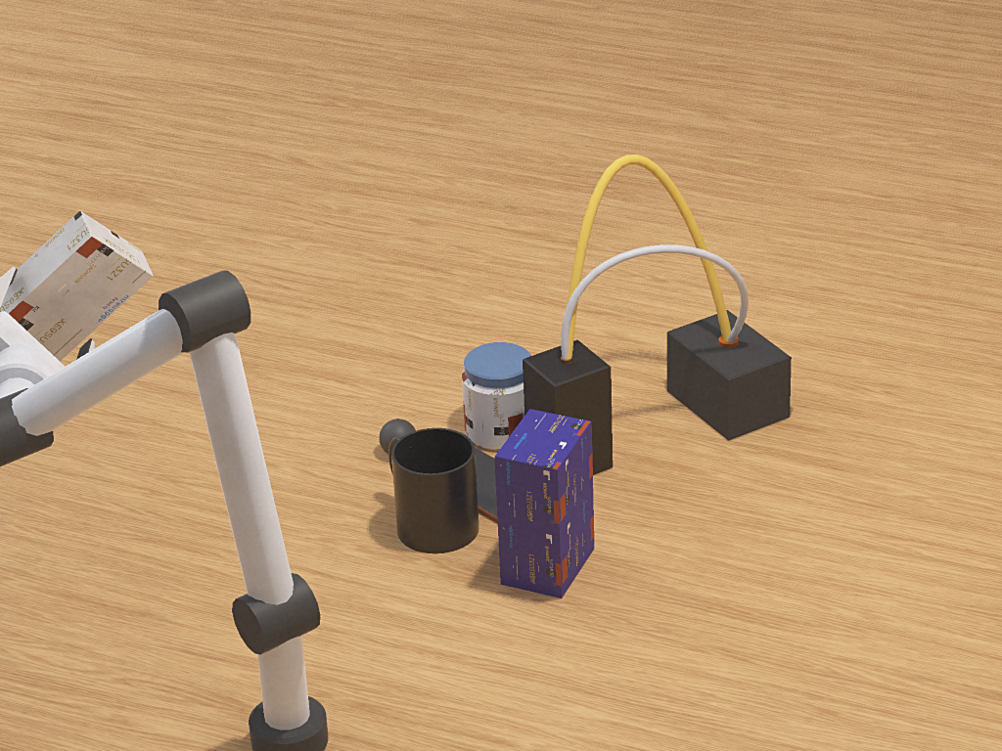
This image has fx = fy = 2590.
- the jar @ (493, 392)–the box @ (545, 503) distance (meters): 0.3
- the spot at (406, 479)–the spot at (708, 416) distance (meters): 0.4
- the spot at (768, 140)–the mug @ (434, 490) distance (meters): 1.0
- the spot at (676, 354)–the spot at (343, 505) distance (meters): 0.4
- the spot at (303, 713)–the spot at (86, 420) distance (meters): 0.7
